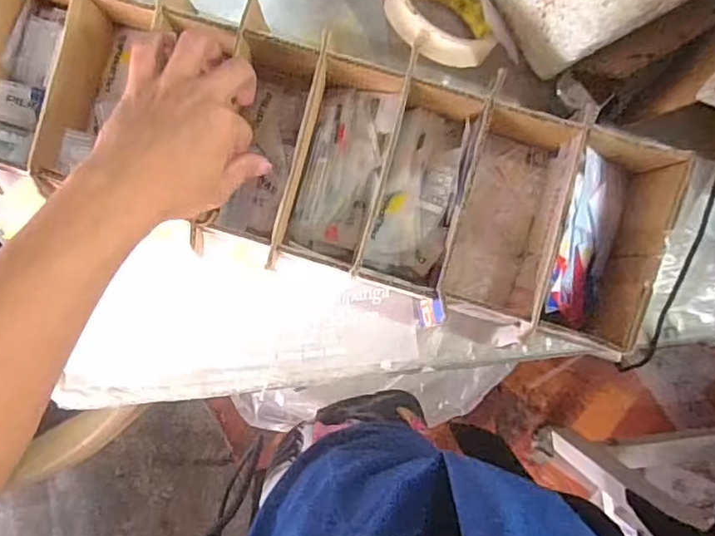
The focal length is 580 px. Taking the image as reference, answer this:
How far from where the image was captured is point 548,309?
475 mm

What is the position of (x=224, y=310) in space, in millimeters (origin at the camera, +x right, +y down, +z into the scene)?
(-121, 38, 516)

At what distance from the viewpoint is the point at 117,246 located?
0.319 metres

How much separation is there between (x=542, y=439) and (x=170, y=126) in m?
1.156

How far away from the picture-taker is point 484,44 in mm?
472

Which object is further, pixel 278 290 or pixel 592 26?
pixel 278 290

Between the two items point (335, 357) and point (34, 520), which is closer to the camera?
point (335, 357)

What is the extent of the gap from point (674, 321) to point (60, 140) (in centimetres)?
52.7

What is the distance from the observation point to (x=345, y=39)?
507 millimetres

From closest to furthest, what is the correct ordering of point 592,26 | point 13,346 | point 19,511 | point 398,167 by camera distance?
point 13,346, point 592,26, point 398,167, point 19,511

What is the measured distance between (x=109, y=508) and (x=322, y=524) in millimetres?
1090

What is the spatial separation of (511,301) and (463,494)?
186mm

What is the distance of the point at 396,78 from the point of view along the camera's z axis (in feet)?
1.444

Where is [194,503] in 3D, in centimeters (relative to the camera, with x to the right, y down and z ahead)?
(-36.9, 52.9, 127.8)

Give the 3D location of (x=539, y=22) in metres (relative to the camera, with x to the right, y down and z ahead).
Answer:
(0.135, -0.186, 0.463)

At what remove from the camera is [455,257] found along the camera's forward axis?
1.652 ft

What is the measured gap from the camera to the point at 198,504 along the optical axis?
1278mm

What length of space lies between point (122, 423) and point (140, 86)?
0.658 m

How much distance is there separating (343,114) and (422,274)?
145 millimetres

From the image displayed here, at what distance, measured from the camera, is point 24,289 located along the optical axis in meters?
0.284

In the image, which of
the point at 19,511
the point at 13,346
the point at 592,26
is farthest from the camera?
the point at 19,511

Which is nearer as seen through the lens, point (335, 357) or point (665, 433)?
point (335, 357)

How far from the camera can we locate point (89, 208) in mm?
311
